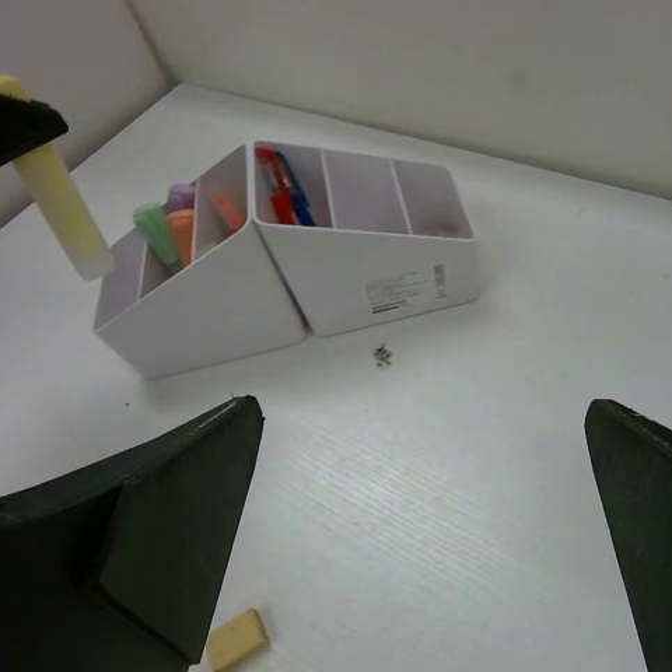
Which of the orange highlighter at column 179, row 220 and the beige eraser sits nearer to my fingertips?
The beige eraser.

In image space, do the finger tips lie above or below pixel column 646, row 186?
Below.

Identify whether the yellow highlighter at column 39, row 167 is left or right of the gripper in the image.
Left.

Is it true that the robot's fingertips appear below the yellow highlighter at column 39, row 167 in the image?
Yes.

